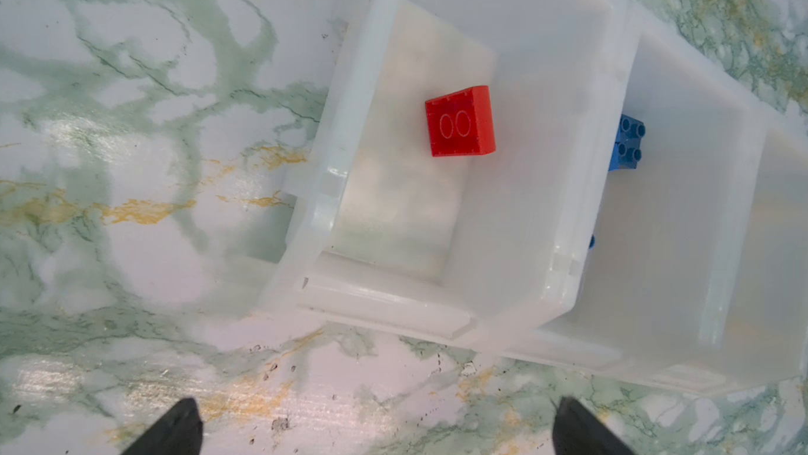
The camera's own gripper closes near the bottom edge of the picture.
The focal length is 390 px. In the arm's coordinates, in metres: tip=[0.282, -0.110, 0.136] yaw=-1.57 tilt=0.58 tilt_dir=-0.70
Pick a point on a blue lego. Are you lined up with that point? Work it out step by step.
Blue lego: pixel (630, 132)
Spot straight below the gripper: (289, 308)
Error right in the picture ~ 0.237 m
Error up in the picture ~ 0.084 m
Picture right, in the arm's axes = (cos(yaw), sin(yaw)) = (cos(-1.57), sin(-1.57)) = (0.001, -1.000)
Picture up, in the arm's axes = (-sin(yaw), cos(yaw)) = (1.000, 0.001)
Move = error right * picture right + error up * picture up = 0.237 * (0.001, -1.000) + 0.084 * (1.000, 0.001) = (0.084, -0.237) m
Goal = tip + move = (0.282, -0.110) + (0.084, -0.237) = (0.366, -0.347) m
Length of the move = sqrt(0.084**2 + (-0.237)**2) = 0.251 m
Lined up (within 0.02 m)? 0.251 >= 0.02, so no
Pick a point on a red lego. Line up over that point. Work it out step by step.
Red lego: pixel (462, 135)
Spot straight below the gripper: (289, 308)
Error right in the picture ~ 0.092 m
Error up in the picture ~ 0.076 m
Picture right, in the arm's axes = (cos(yaw), sin(yaw)) = (cos(-1.57), sin(-1.57)) = (0.001, -1.000)
Picture up, in the arm's axes = (-sin(yaw), cos(yaw)) = (1.000, 0.001)
Move = error right * picture right + error up * picture up = 0.092 * (0.001, -1.000) + 0.076 * (1.000, 0.001) = (0.076, -0.092) m
Goal = tip + move = (0.282, -0.110) + (0.076, -0.092) = (0.358, -0.202) m
Length of the move = sqrt(0.076**2 + (-0.092)**2) = 0.119 m
Lined up before moving (within 0.02 m)? 0.119 >= 0.02, so no
